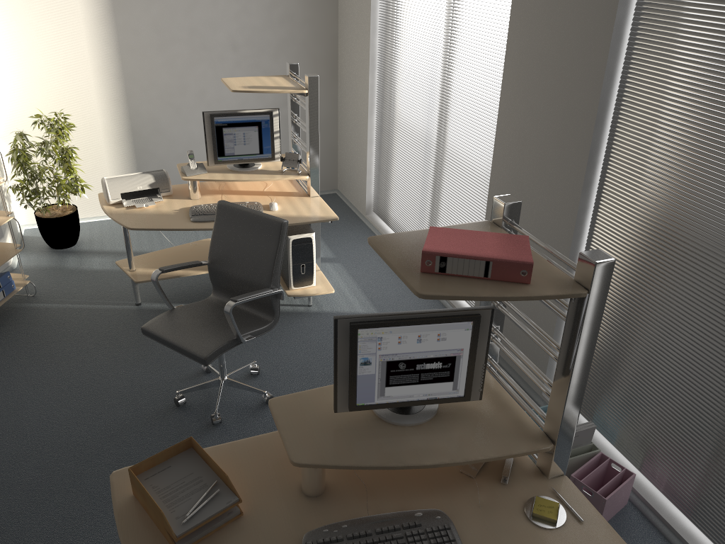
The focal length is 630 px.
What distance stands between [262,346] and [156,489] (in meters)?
2.11

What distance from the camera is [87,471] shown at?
122 inches

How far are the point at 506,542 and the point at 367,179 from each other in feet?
13.8

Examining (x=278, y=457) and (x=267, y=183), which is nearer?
(x=278, y=457)

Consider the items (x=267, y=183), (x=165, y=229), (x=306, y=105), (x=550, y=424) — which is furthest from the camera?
(x=267, y=183)

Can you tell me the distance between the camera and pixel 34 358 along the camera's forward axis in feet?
12.9

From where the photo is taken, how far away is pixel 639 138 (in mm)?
2743

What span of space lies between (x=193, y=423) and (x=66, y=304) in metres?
1.71

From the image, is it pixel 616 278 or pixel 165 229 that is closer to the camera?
pixel 616 278

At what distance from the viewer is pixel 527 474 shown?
2.17 m

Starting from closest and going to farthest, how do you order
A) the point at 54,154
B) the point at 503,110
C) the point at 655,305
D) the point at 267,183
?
the point at 655,305 → the point at 503,110 → the point at 267,183 → the point at 54,154

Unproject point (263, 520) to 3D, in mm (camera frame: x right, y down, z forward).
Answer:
(-310, 780, 1974)

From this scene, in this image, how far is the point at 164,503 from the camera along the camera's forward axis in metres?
1.93

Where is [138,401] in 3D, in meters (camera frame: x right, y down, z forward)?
(-1.27, 0.74, 3.57)

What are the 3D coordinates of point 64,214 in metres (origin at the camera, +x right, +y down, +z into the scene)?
(-2.44, -0.47, 5.15)

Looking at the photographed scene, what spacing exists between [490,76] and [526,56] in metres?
0.46

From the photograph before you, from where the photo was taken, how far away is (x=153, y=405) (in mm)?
3547

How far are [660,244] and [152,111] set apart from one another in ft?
14.6

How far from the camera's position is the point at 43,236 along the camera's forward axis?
5.18 metres

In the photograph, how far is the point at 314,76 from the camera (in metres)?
4.07

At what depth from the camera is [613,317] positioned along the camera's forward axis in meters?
3.07

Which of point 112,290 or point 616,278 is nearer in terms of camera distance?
point 616,278

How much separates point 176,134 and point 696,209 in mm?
4549
